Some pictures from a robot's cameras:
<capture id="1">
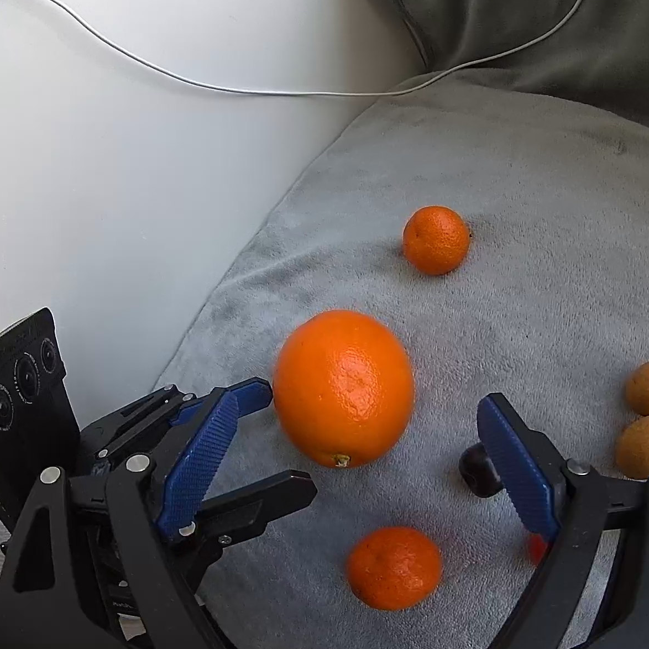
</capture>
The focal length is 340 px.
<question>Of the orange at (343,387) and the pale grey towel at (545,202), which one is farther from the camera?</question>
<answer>pale grey towel</answer>
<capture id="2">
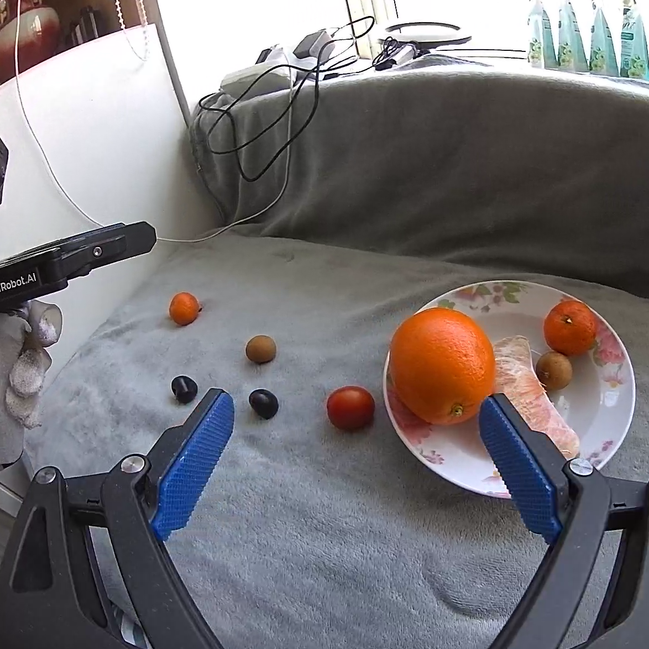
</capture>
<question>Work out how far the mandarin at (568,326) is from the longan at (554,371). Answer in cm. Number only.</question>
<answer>3.2</answer>
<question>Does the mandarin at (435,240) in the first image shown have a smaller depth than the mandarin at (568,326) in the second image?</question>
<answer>yes</answer>
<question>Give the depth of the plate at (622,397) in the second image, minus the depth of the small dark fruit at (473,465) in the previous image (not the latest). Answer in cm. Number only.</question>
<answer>4.4</answer>
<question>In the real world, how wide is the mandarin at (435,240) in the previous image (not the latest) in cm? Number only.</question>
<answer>3.6</answer>
